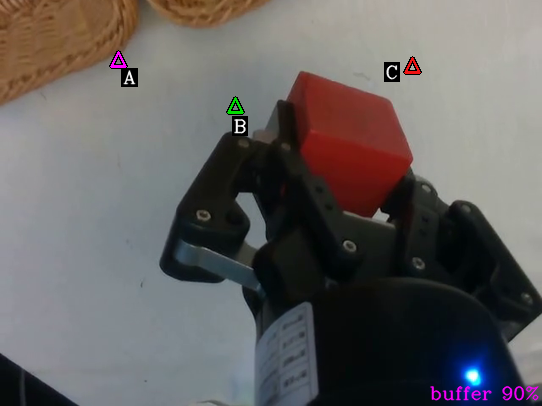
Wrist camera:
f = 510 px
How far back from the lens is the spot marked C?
0.43 meters from the camera.
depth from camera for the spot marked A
Roughly 0.40 meters from the viewpoint.
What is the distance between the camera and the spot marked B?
Depth: 0.44 meters.
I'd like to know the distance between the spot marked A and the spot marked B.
0.10 meters
